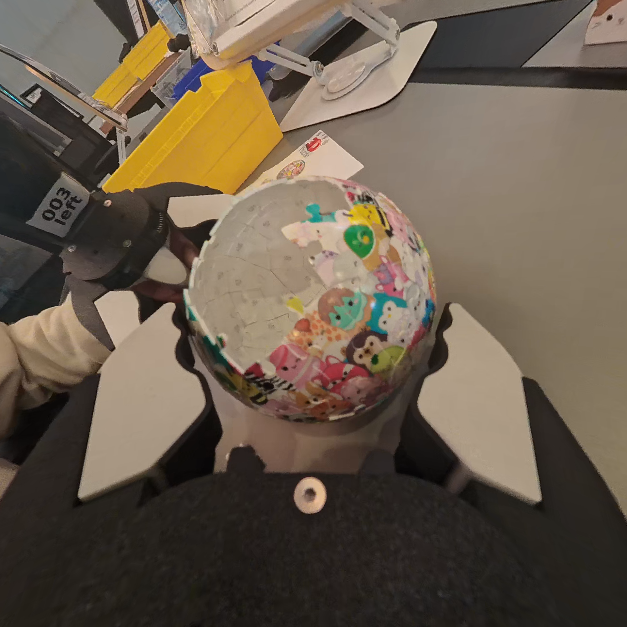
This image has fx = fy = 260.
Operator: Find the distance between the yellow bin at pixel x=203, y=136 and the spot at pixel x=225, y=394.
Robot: 35.0 centimetres.
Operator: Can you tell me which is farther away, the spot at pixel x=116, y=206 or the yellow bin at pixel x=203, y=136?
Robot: The yellow bin at pixel x=203, y=136.
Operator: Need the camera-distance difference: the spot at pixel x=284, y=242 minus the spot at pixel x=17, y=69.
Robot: -310.6 centimetres.
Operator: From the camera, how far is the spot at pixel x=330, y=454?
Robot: 17.6 centimetres.
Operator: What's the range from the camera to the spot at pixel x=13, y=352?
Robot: 30.8 centimetres.
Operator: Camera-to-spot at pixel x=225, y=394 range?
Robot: 24.6 centimetres.
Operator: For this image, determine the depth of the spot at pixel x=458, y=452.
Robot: 6.0 centimetres.
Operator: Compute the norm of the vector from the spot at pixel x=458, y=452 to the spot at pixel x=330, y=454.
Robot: 13.3 centimetres.
